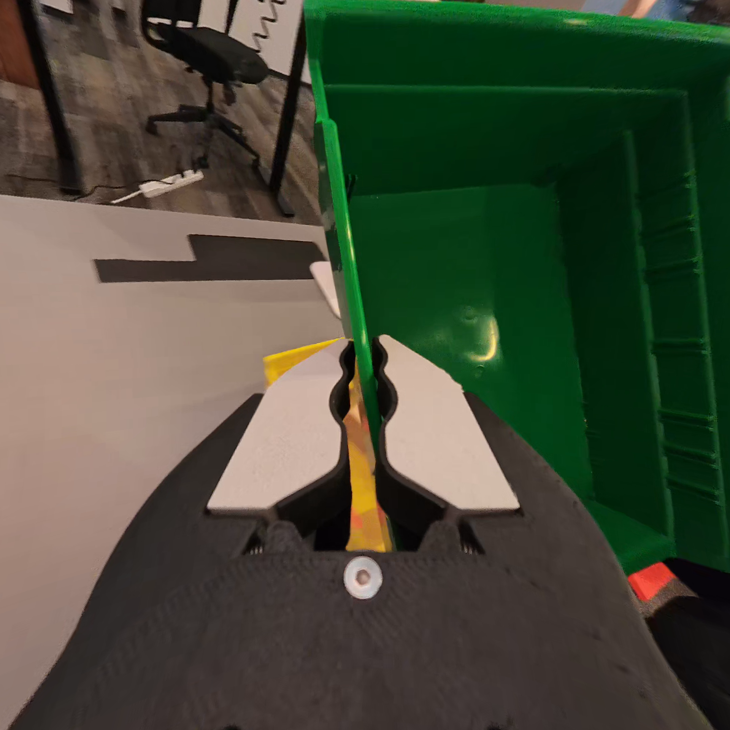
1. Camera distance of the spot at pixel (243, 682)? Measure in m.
0.04 m.
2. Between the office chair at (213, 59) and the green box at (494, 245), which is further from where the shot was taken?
Looks like the office chair.
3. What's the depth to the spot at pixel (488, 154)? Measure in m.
0.19 m, roughly.
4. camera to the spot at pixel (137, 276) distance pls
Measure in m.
The spot at pixel (137, 276) sits about 0.45 m away.
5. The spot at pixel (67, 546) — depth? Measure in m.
I'd estimate 0.26 m.
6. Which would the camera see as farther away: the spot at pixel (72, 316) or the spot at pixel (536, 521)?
Farther: the spot at pixel (72, 316)
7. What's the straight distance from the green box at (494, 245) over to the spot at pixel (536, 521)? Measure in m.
Roughly 0.20 m.
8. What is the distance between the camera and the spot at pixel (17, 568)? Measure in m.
That's 0.24 m.
